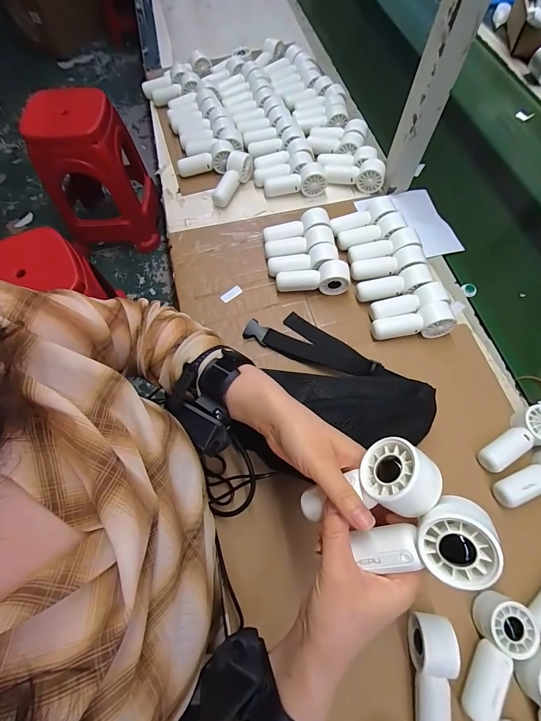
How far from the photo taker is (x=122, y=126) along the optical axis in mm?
1244

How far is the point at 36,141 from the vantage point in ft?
3.392

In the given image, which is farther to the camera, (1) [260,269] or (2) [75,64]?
(2) [75,64]

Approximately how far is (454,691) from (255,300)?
1.671 ft

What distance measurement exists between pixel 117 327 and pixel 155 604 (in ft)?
0.776

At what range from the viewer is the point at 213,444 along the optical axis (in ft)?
0.993

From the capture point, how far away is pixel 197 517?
27.3cm

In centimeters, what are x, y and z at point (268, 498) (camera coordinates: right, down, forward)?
(-0.2, 17.4, 41.1)

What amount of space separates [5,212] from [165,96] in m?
1.333

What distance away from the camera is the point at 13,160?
1629 mm

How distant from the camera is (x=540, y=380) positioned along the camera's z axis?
0.461 metres

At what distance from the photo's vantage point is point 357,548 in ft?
0.786

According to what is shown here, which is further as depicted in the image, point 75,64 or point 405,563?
point 75,64

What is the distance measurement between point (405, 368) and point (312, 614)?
0.335 meters

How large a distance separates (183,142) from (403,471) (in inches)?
27.78

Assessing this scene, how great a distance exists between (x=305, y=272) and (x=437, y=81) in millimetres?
308

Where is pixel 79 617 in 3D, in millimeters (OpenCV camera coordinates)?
(-104, 140, 178)

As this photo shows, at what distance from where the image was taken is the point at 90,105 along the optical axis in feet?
3.450

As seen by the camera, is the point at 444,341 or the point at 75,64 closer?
the point at 444,341

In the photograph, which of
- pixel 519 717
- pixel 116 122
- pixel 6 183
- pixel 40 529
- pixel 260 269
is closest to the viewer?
pixel 40 529

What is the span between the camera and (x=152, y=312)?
36.3 centimetres

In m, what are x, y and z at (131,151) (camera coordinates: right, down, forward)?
(-0.576, -0.864, 1.348)

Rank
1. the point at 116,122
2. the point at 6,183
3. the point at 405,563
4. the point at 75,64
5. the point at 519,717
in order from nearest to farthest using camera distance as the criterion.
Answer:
the point at 405,563 < the point at 519,717 < the point at 116,122 < the point at 6,183 < the point at 75,64
